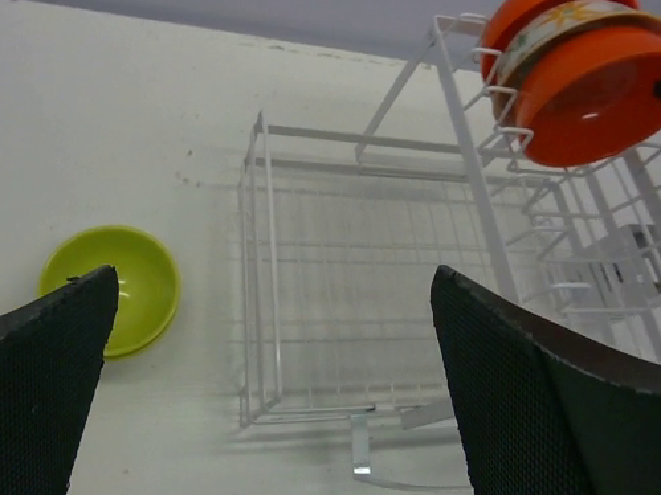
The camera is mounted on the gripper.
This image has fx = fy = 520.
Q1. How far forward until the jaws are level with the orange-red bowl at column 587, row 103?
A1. 21.4 centimetres

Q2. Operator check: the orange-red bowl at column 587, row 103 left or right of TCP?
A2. right

